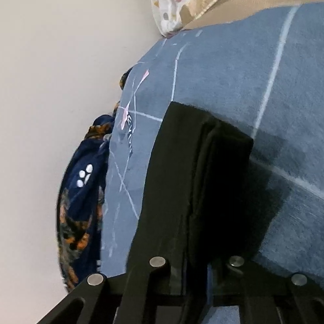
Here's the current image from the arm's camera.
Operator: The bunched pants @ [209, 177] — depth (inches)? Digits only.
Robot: 3.4
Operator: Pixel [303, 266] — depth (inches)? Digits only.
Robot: 2.3
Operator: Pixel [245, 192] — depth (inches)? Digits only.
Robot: 3.8
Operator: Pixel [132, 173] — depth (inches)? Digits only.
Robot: 12.2
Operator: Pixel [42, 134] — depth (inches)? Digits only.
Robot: 24.3
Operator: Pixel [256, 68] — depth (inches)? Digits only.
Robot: 3.9
